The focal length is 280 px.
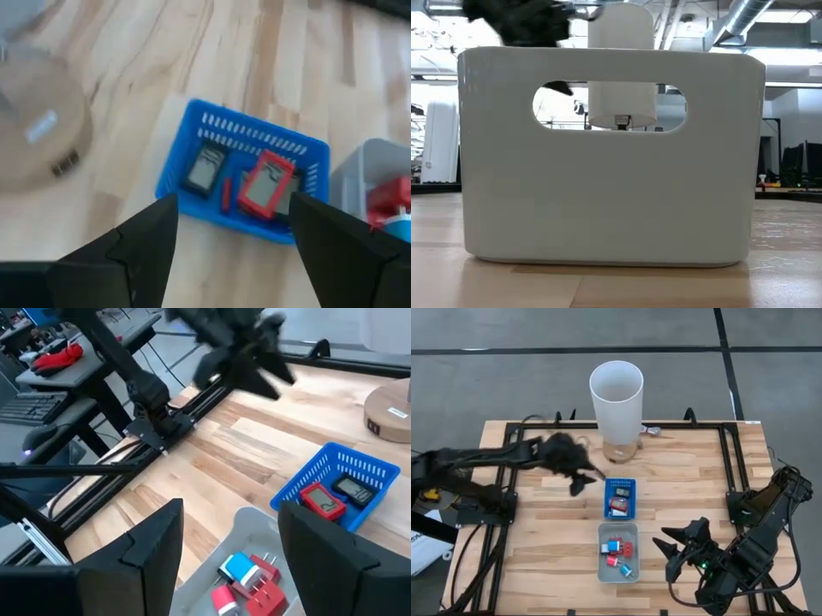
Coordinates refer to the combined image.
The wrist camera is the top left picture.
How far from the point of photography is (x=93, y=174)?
28.9 cm

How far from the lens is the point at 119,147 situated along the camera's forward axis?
1.012 feet

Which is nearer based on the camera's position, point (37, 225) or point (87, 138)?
point (37, 225)

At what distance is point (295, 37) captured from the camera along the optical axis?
44.9 centimetres

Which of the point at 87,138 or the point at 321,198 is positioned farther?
the point at 87,138

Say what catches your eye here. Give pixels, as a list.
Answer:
- blue tray [241,174]

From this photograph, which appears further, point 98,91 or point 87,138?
point 98,91

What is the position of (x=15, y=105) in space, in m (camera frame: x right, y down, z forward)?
(-0.185, -0.047, 0.272)

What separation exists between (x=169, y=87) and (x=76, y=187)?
0.165m

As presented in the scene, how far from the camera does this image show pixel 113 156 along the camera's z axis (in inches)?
11.91

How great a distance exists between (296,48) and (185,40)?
17.7cm

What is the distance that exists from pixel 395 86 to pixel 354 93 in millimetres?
86

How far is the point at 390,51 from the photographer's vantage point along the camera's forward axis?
479 mm

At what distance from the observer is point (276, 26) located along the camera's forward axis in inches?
17.85

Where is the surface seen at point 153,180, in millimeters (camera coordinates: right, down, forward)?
(-55, 29, 298)

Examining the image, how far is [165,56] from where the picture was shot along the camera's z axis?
38.1 cm

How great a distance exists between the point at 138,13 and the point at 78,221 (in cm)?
30.6

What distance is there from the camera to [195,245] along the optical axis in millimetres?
275
